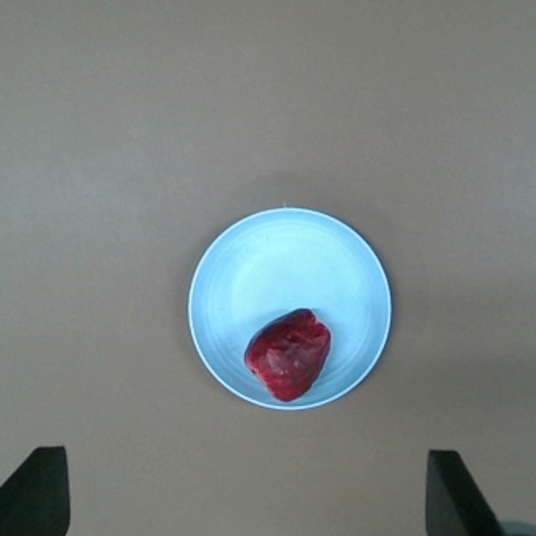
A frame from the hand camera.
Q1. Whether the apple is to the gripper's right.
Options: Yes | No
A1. Yes

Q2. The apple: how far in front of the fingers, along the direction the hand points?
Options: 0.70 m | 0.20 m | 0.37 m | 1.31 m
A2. 0.37 m

